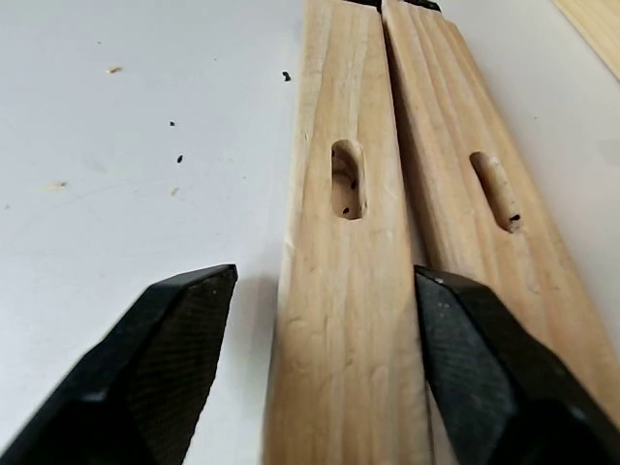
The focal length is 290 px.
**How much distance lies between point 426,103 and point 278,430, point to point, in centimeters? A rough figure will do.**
12 centimeters

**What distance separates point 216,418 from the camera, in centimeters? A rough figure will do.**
8 centimeters

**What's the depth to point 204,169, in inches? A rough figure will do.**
5 inches

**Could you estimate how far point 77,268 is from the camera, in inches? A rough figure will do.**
4 inches

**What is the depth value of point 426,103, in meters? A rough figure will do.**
0.12 meters

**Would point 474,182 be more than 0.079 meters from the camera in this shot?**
Yes

